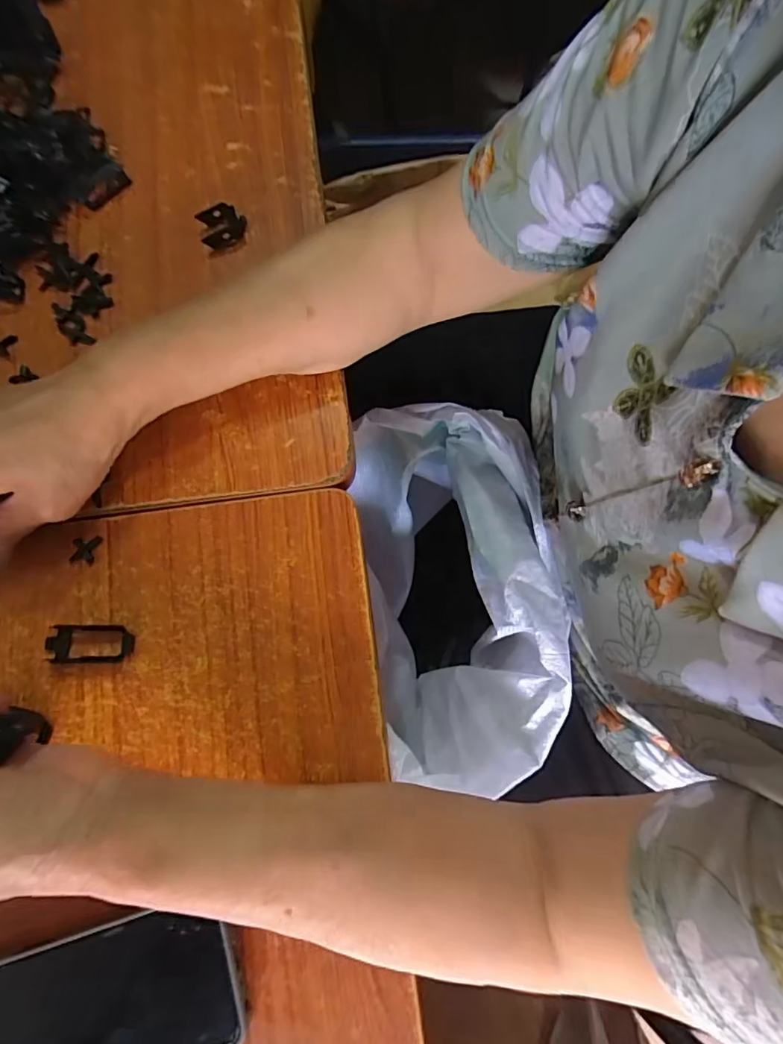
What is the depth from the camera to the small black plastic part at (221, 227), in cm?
35.7
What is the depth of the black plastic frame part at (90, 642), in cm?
30.2
